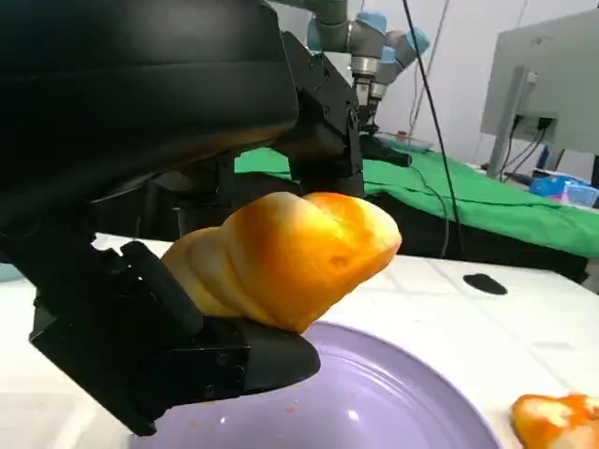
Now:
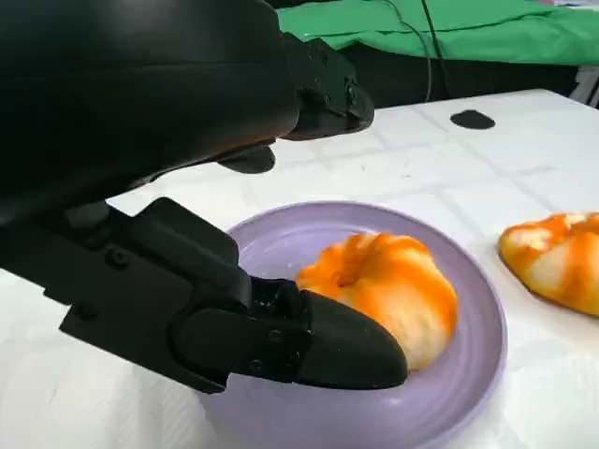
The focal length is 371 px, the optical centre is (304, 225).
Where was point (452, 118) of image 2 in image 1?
[465, 278]
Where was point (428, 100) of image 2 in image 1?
[443, 257]
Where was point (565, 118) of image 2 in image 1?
[578, 302]
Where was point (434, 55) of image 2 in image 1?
[453, 219]
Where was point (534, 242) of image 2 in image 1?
[553, 416]
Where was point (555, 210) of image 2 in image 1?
[574, 390]
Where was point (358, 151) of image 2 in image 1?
[371, 287]
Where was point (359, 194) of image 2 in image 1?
[366, 327]
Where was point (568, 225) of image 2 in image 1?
[590, 408]
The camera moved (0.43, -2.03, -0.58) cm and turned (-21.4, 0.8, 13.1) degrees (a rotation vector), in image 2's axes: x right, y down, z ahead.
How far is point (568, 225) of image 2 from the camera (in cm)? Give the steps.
Same point in image 1: (590, 408)
Lens distortion: small
With the camera's turn undone = (590, 408) rotated by (21.4, -0.8, -13.1) degrees = (578, 196)
Disparity in y = 196 − 225 = -29 px
Pixels from centre = 196 − 225 = -29 px
Depth = (focal length × move down − pixels from centre × move ahead) ÷ disparity = (371 × (-2.03) − (-29) × (-0.58)) ÷ (-29) = (-753.13 − 16.82) ÷ (-29) = -769.95 ÷ (-29) = 26.6 cm
